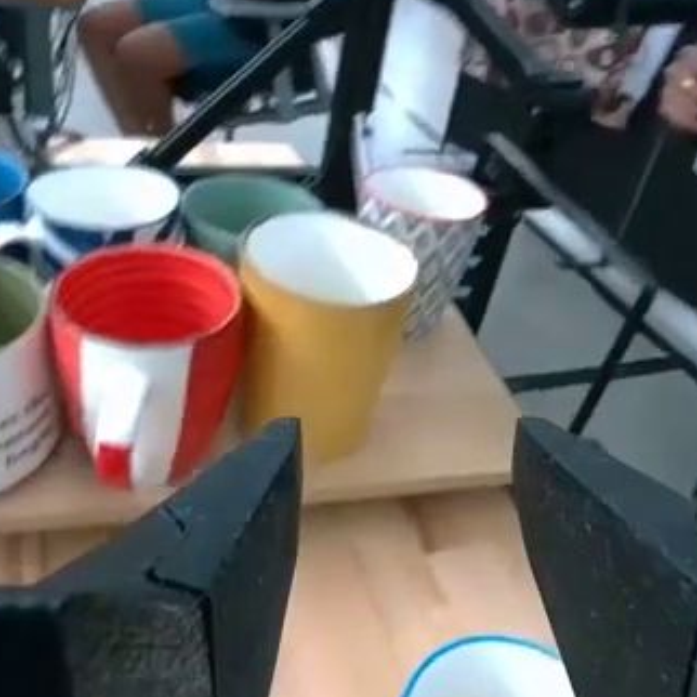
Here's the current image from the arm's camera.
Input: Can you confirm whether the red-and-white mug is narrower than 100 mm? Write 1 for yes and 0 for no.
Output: 1
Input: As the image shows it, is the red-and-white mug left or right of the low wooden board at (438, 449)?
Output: left
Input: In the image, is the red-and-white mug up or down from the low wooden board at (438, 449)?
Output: up
